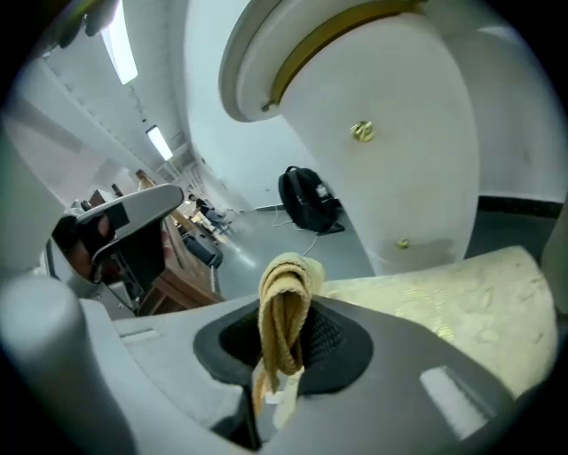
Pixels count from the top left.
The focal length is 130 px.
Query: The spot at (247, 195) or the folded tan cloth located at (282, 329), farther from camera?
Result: the spot at (247, 195)
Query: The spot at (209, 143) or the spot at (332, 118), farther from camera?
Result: the spot at (209, 143)
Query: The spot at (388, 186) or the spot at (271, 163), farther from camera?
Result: the spot at (271, 163)
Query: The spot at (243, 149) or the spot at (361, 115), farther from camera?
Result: the spot at (243, 149)
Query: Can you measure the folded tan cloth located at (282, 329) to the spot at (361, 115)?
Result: 0.231 m
